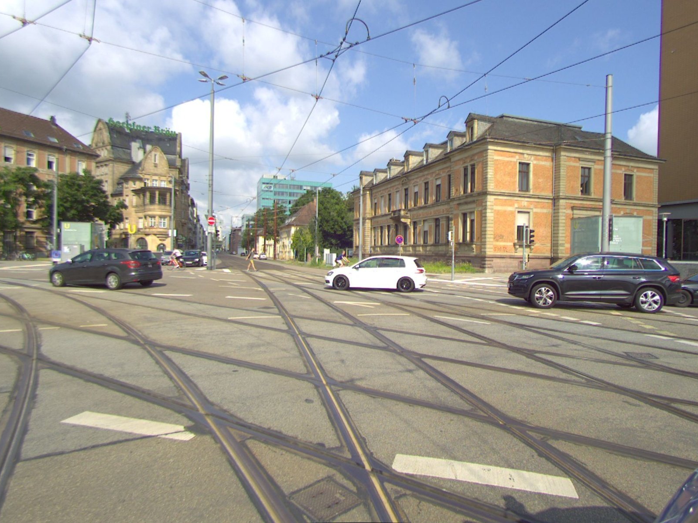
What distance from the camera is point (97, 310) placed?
10.3 meters

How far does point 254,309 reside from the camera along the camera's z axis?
424 inches

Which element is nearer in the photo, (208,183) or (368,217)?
(208,183)

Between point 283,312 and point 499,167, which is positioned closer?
point 283,312

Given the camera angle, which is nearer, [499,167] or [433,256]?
[499,167]

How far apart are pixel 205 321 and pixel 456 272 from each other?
28.1 m

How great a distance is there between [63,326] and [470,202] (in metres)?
34.2

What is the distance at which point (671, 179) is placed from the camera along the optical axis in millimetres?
48115

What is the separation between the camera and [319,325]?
28.4 feet

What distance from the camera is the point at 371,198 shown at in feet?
209

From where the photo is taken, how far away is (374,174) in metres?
62.7

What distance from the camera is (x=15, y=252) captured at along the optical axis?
50228mm

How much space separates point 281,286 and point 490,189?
2337 cm

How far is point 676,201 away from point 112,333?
189 feet

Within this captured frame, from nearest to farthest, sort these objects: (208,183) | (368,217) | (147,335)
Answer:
(147,335)
(208,183)
(368,217)

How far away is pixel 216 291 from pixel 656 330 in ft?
41.6

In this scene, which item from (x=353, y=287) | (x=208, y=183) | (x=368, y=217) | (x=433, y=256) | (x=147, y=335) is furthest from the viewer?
(x=368, y=217)

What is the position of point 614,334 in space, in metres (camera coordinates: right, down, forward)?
(5.06, 1.34, 8.12)

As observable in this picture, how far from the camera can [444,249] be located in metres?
43.3

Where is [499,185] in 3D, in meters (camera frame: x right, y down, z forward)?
(12.56, -6.13, 35.69)

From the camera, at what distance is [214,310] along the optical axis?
34.3 ft

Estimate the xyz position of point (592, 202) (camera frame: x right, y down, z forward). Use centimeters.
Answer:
(2162, -510, 3781)

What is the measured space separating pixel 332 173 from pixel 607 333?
16723mm
